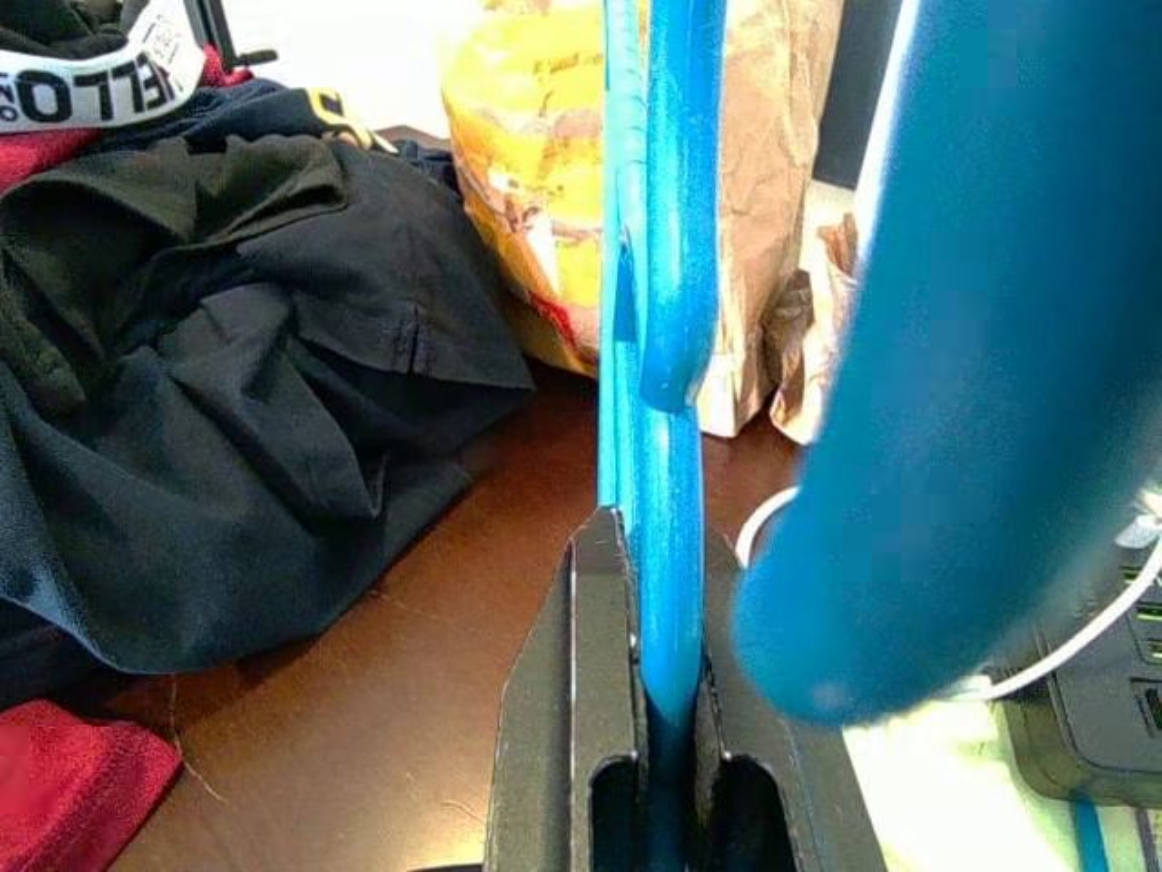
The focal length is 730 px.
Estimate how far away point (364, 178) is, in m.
0.378
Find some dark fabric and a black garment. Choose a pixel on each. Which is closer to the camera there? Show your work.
Dark fabric: at (82, 782), depth ≈ 25.7 cm
Black garment: at (256, 340), depth ≈ 32.2 cm
Comparison: 25.7 < 32.2
Closer: dark fabric
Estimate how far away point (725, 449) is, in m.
0.445
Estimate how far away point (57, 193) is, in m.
0.290
